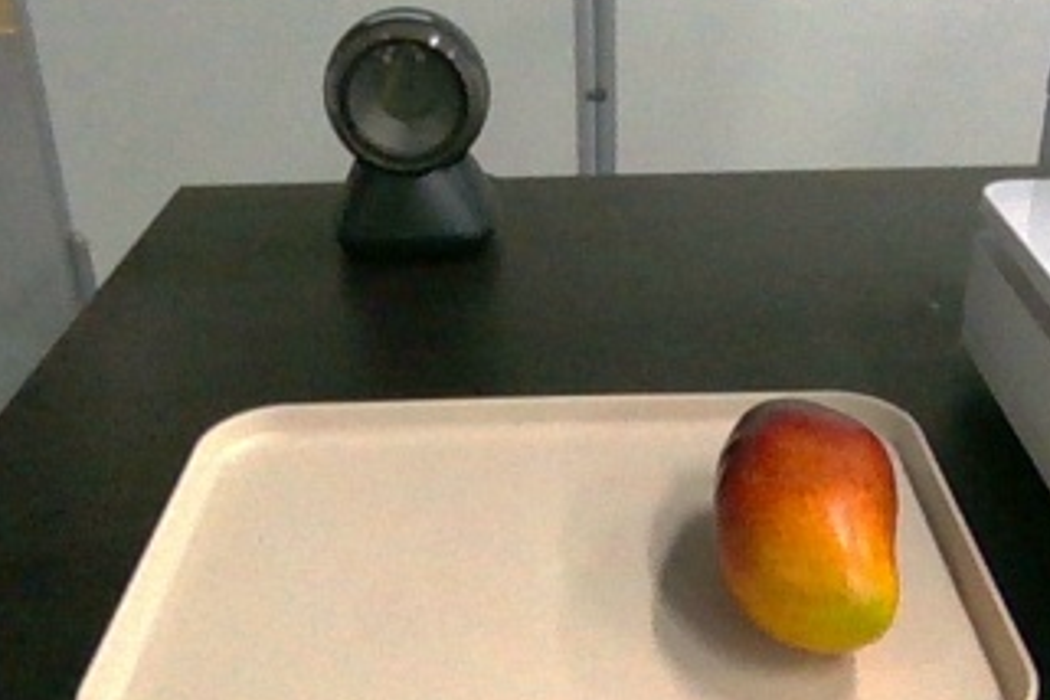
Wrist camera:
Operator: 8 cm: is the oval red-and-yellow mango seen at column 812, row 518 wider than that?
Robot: no
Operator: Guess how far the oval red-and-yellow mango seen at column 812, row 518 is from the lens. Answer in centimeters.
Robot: 42.4 cm
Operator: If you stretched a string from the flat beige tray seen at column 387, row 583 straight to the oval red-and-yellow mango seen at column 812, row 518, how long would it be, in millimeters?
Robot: 162 mm
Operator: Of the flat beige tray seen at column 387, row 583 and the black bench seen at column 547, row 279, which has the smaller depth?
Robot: the flat beige tray
